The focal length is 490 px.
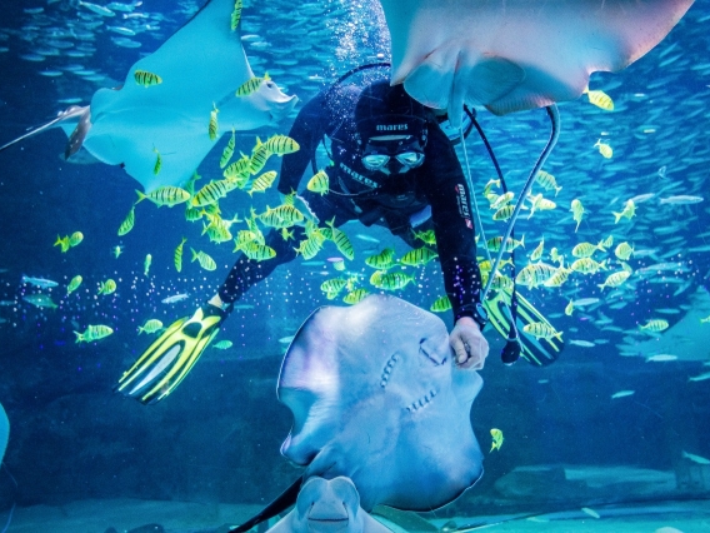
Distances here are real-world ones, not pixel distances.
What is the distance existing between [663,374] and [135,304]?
15.3m

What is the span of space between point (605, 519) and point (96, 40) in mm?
10615

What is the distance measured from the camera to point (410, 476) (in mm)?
2143

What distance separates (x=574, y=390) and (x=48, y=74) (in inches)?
484

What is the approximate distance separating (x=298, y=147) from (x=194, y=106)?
1.04 m

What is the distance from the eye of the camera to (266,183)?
13.7 feet

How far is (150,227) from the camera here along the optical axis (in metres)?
15.2

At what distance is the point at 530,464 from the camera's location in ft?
28.2

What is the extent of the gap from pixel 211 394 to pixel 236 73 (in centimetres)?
715

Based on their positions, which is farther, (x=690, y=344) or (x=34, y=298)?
(x=690, y=344)

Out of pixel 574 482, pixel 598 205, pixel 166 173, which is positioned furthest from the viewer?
pixel 598 205

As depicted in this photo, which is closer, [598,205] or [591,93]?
[591,93]

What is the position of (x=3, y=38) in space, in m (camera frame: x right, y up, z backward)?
(-5.66, 3.67, -7.73)

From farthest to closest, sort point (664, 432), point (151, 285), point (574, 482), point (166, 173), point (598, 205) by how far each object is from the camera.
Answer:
point (151, 285) → point (598, 205) → point (664, 432) → point (574, 482) → point (166, 173)

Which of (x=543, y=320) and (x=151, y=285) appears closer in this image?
(x=543, y=320)

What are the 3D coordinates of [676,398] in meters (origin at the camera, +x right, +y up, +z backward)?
(7.10, -2.91, -11.08)

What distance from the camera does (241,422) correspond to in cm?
861

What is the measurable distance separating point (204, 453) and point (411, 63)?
8788mm

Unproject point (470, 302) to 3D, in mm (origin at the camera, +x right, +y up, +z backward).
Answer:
(536, -166, -2303)

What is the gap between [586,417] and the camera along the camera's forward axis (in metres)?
11.3

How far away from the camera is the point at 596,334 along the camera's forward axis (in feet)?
65.4

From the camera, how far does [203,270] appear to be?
17510 millimetres

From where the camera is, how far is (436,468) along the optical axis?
84.8 inches
